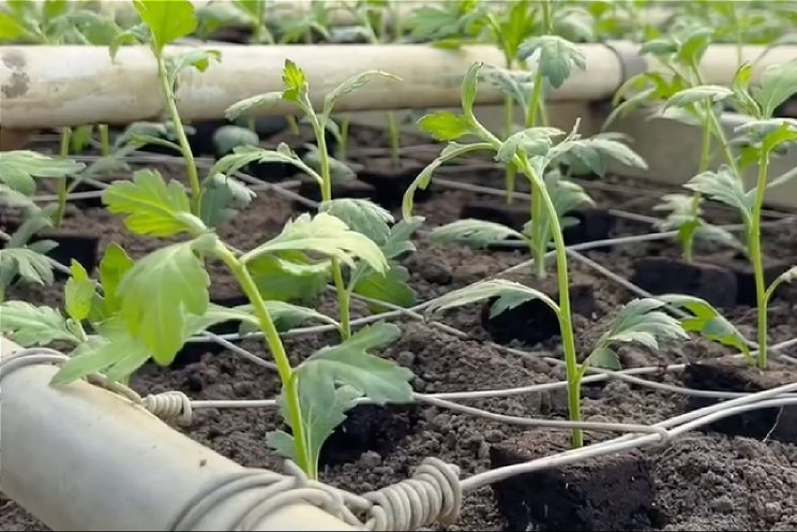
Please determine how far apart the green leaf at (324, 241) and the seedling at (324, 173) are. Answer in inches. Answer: It's about 5.4 in.
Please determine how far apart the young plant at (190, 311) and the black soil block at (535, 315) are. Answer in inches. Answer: It's about 10.1 in.
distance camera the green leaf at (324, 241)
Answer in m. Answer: Maybe 0.438 m.
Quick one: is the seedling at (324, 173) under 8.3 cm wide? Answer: Yep.
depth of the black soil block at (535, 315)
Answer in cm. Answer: The depth is 65.0 cm.
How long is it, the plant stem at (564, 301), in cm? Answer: I'd say 9.1 cm.
